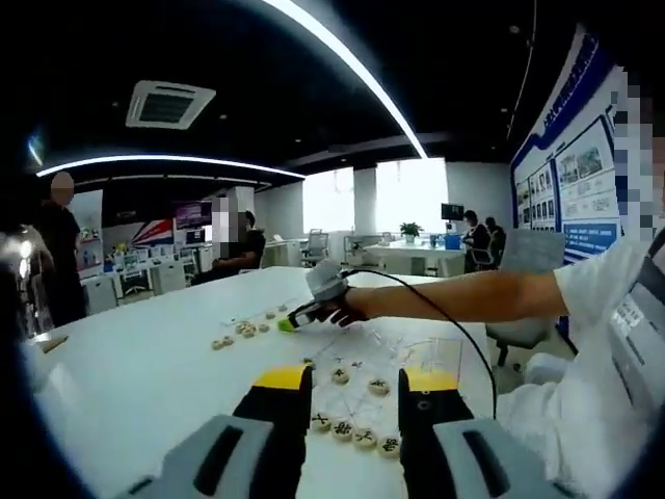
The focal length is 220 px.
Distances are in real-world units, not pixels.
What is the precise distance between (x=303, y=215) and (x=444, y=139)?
4106 mm

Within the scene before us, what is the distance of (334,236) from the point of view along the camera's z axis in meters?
5.337

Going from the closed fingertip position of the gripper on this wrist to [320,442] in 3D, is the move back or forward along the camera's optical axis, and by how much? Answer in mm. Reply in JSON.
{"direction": "forward", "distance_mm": 63}

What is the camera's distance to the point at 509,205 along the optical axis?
3.618 m

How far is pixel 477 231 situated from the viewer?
3.161 metres

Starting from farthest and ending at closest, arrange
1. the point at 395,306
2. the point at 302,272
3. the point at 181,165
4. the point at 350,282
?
the point at 181,165 → the point at 302,272 → the point at 350,282 → the point at 395,306

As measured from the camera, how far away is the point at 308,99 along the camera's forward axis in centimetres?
237.9

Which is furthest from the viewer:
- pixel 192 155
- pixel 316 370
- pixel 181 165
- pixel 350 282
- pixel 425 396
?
pixel 181 165

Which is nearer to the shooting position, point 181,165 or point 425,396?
point 425,396

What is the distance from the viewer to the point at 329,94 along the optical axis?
2.301 meters

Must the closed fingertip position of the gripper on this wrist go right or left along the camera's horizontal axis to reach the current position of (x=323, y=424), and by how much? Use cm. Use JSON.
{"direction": "left", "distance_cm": 2.6}

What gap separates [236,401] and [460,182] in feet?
16.711

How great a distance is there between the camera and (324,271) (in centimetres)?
41.9

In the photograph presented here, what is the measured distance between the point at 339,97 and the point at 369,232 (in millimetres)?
3176

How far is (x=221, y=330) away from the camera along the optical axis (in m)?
0.467

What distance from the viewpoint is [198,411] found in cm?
20.3

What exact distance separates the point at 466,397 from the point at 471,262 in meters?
3.463

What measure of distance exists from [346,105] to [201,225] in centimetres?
281.5

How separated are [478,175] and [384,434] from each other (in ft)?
16.858

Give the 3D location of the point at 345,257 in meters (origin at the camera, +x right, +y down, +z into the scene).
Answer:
(-0.070, -0.271, 4.996)

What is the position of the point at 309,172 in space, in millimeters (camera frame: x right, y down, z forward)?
(-1104, -2716, 5661)

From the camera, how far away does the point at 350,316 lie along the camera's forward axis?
0.442 metres

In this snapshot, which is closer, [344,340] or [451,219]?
[344,340]

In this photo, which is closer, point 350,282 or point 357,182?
point 350,282

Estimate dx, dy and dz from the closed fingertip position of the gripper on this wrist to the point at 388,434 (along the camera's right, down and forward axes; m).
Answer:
(0.047, 0.136, 0.071)

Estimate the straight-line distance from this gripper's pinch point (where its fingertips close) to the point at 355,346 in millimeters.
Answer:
300

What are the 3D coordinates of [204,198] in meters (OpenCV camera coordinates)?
(-4.173, -2.059, 5.114)
